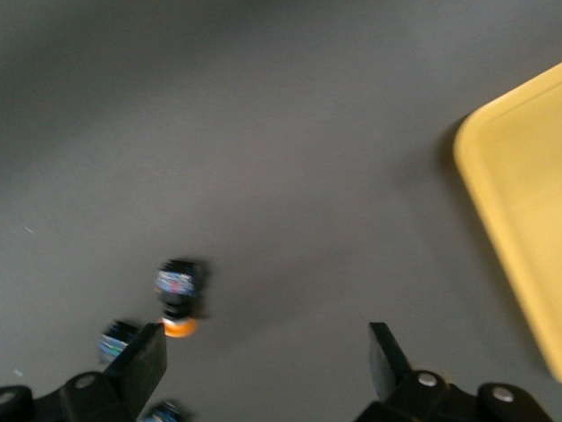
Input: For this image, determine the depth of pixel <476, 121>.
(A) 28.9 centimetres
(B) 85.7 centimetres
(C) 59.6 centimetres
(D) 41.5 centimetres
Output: A
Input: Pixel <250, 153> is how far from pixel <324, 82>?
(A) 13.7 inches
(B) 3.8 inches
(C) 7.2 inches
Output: B
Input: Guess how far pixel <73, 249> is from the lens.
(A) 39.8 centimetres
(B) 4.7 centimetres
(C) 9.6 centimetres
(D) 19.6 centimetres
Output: A
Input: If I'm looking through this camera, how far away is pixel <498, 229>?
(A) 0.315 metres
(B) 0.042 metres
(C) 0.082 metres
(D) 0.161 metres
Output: A
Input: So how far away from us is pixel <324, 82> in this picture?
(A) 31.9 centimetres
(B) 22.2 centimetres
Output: A
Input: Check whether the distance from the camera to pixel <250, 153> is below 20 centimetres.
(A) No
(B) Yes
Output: A
